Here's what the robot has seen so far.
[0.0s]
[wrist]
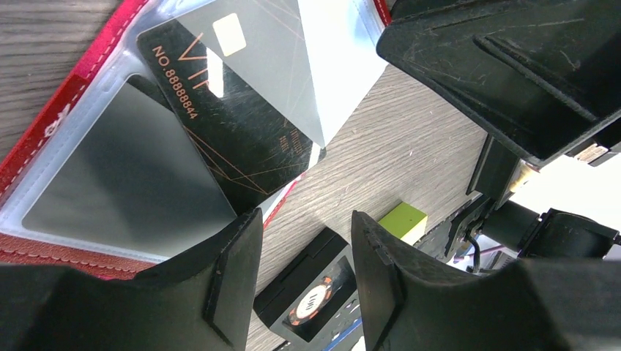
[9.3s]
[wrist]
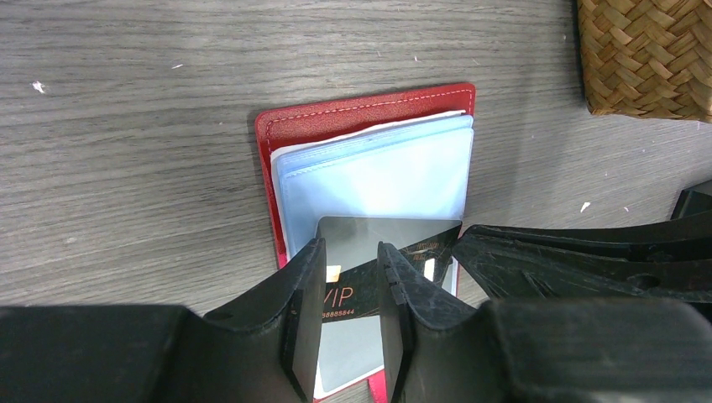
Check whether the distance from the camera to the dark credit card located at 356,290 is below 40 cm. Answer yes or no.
Yes
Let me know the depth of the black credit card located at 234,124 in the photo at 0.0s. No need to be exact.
12 cm
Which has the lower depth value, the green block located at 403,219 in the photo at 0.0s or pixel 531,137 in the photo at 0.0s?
Pixel 531,137 in the photo at 0.0s
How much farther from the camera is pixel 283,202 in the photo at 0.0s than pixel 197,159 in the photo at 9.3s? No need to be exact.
4 cm
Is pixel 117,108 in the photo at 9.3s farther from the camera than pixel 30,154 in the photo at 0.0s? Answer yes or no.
Yes
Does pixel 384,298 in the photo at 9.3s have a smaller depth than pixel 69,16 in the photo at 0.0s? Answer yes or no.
No
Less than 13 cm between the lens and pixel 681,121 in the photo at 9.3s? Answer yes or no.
No
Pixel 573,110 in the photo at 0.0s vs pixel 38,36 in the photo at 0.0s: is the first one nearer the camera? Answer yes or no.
No
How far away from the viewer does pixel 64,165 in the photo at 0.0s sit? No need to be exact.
9 cm
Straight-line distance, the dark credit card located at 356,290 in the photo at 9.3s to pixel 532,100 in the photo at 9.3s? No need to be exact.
14 cm
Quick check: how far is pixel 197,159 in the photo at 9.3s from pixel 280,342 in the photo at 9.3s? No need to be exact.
9 cm
